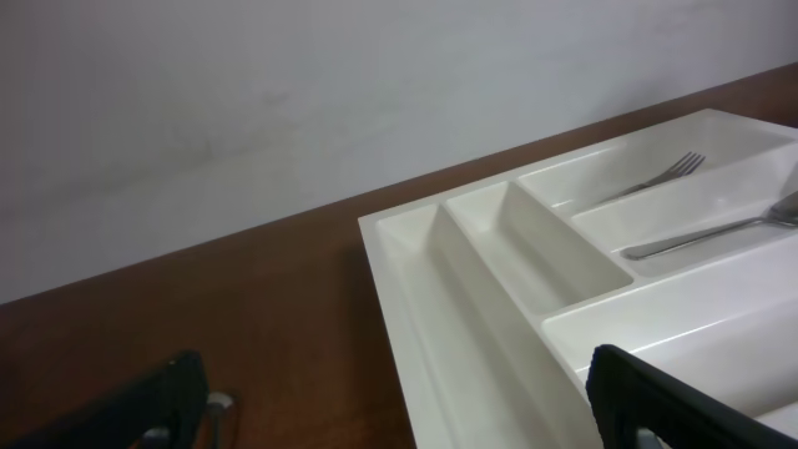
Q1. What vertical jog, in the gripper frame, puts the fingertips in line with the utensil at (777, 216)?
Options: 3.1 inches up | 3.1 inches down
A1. 3.1 inches down

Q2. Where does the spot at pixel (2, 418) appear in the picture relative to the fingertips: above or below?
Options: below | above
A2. below

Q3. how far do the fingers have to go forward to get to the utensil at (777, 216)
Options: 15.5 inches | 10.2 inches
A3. 10.2 inches

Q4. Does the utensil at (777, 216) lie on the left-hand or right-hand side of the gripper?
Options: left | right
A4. right

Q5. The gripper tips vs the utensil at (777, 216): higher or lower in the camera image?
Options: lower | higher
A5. lower

